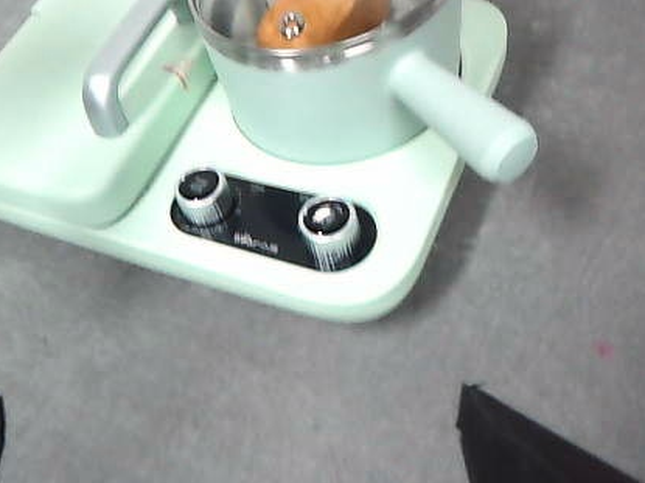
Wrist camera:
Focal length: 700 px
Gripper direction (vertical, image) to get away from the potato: down.
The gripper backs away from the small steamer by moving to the left.
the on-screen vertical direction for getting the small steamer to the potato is up
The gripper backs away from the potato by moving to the left.
